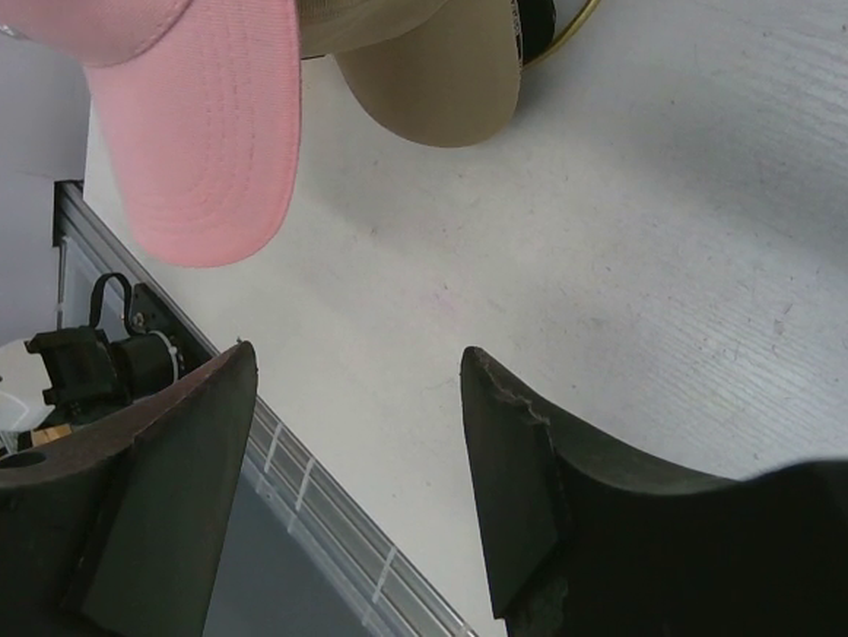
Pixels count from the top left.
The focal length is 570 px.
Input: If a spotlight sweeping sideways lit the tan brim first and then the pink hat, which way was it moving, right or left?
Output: left
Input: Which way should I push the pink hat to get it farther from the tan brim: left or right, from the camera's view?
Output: left
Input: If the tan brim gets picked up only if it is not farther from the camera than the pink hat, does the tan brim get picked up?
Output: no
